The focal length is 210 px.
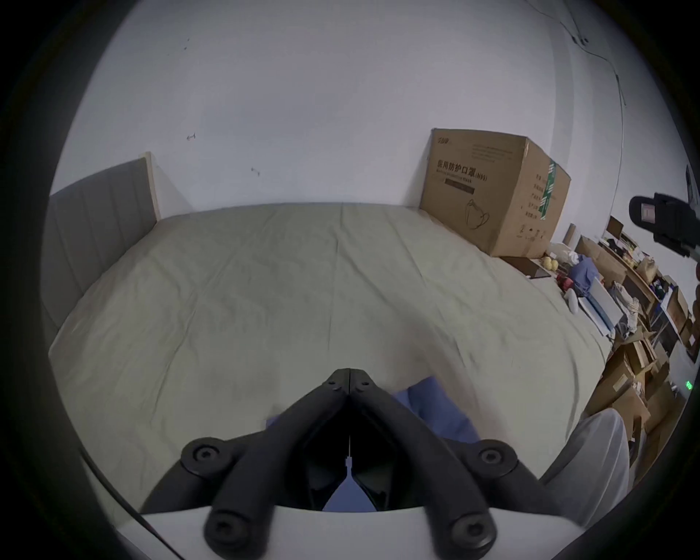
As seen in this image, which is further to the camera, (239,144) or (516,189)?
(239,144)

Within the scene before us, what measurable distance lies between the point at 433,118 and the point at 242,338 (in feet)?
4.25

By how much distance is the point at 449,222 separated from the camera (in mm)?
914

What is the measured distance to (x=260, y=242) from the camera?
566 mm

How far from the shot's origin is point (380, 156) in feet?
3.09

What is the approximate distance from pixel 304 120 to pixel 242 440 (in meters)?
1.07

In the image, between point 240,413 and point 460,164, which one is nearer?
point 240,413

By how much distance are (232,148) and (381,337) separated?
1.01 metres

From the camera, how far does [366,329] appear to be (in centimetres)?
34.1

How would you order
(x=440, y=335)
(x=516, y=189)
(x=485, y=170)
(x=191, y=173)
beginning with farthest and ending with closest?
1. (x=191, y=173)
2. (x=485, y=170)
3. (x=516, y=189)
4. (x=440, y=335)

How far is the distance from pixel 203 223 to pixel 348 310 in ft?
2.41

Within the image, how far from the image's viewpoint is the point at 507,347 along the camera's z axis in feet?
1.06

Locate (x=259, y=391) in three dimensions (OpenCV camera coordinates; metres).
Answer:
(-0.120, 0.146, 0.231)

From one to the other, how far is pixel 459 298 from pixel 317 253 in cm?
37.0

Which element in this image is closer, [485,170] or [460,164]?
[485,170]

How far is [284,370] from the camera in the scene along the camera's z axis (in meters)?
0.26

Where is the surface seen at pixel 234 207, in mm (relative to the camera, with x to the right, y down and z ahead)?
(-559, -354, 862)

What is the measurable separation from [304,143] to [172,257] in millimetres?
743

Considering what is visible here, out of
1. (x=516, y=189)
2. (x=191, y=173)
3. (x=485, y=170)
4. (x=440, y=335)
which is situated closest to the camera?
(x=440, y=335)

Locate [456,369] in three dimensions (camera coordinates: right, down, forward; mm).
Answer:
(169, 143, 284)

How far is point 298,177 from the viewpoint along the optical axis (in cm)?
90.9

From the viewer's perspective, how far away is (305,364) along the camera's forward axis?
0.906 feet

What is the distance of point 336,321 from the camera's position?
13.80 inches
